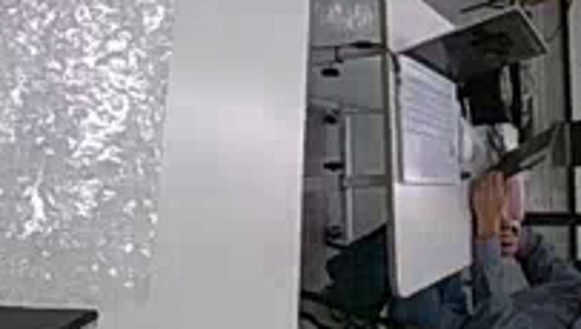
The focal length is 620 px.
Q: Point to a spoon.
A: The camera can't see the spoon from here.
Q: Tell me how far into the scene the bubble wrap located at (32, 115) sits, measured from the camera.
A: 0.32 meters
